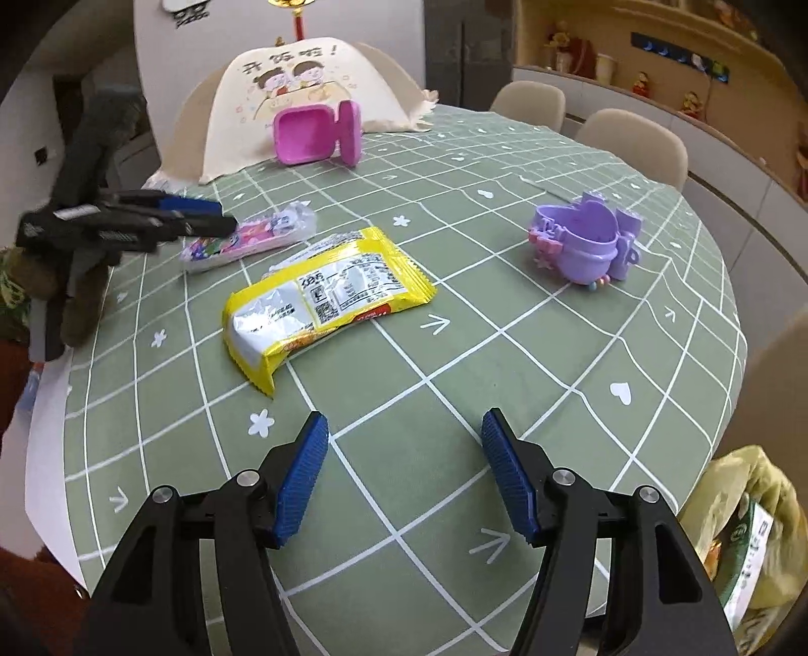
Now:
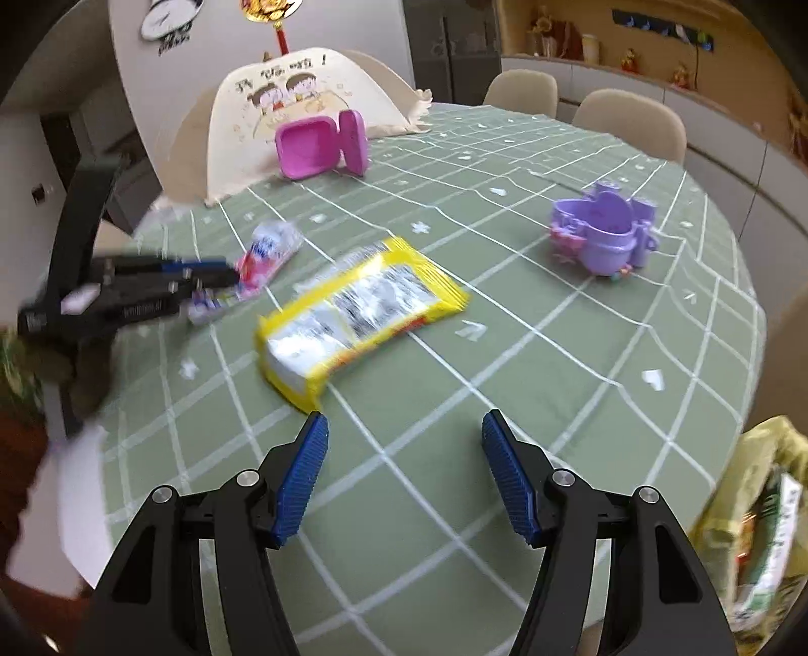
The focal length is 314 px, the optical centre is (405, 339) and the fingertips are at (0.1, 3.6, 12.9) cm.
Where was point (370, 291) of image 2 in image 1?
[338, 276]
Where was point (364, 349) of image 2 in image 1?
[324, 332]
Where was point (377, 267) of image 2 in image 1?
[349, 253]
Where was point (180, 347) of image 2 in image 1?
[154, 317]
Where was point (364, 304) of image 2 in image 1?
[330, 287]
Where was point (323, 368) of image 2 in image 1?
[281, 347]
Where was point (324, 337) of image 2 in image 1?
[287, 317]
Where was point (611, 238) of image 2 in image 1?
[590, 246]
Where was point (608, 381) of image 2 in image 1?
[570, 389]
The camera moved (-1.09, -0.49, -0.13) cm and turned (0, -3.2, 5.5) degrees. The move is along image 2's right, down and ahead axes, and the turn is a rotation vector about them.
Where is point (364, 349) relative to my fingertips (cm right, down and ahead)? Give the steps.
Same point in image 1: (324, 332)
Lens distortion: too large to triangulate
Depth by eye ≈ 15.0 cm
Right of the camera = (x - centre x) * depth / focal length = (364 - 405) * 15.0 / 314 = -2.0 cm
Down from the camera = (y - centre y) * depth / focal length = (349 - 339) * 15.0 / 314 = 0.5 cm
From the fingertips = (right, down, depth) - fingertips = (-2.0, 0.5, 15.0) - (0.1, 3.6, 12.9) = (-2.1, -3.1, 2.1) cm
If I closed now, would that point be between the fingertips? no
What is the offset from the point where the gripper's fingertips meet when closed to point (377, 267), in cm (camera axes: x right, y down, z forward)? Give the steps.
Same point in image 1: (349, 253)
Lens distortion: too large to triangulate
Depth by eye ≈ 17.0 cm
Right of the camera = (x - centre x) * depth / focal length = (377 - 405) * 17.0 / 314 = -1.5 cm
Down from the camera = (y - centre y) * depth / focal length = (267 - 339) * 17.0 / 314 = -3.9 cm
From the fingertips = (right, down, depth) - fingertips = (-1.5, -3.9, 17.0) - (0.1, 3.6, 12.9) = (-1.6, -7.5, 4.1) cm
If I closed now, would that point be between the fingertips? no
